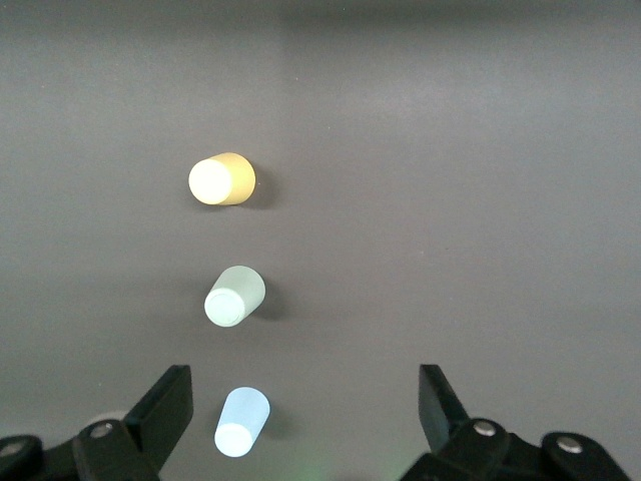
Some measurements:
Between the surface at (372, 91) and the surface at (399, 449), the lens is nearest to the surface at (372, 91).
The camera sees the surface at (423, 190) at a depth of 0.56m.
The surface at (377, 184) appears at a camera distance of 0.56m.
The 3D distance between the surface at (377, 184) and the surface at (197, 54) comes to 0.31m.
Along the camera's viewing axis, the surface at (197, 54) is 0.53m out.
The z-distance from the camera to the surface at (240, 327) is 0.62m.
